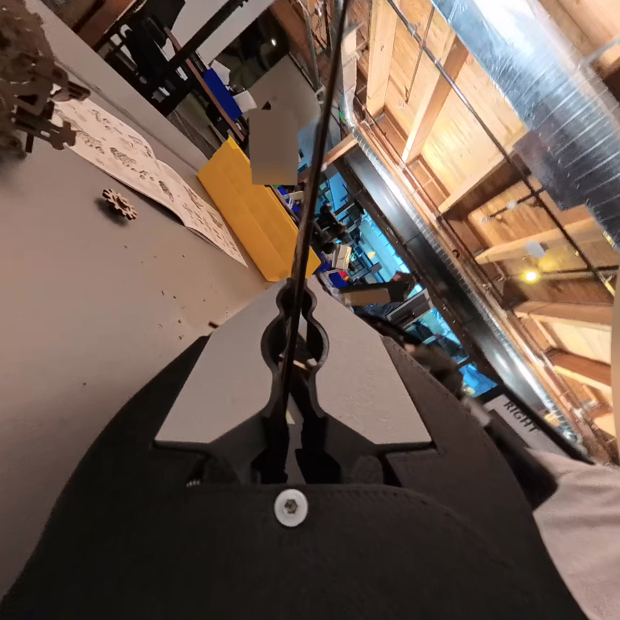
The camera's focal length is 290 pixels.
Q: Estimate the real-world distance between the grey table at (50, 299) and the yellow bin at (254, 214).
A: 45.2 cm.
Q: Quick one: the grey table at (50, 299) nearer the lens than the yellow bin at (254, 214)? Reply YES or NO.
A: YES.
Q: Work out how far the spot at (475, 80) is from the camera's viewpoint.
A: 357.3 cm.
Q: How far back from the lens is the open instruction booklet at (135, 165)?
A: 31.7 cm.
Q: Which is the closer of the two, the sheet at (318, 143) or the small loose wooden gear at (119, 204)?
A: The sheet.
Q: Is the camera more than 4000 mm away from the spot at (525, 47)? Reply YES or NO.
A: NO.
